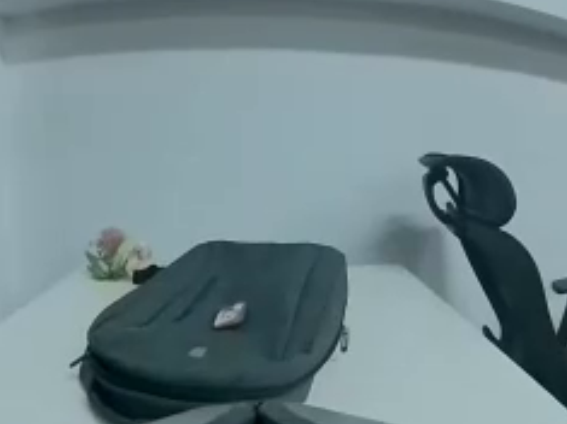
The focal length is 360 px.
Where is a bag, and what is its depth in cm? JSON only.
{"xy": [158, 355], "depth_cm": 37.5}
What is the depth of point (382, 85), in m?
0.983
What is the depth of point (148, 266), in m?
0.760
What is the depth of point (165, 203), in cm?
100.9
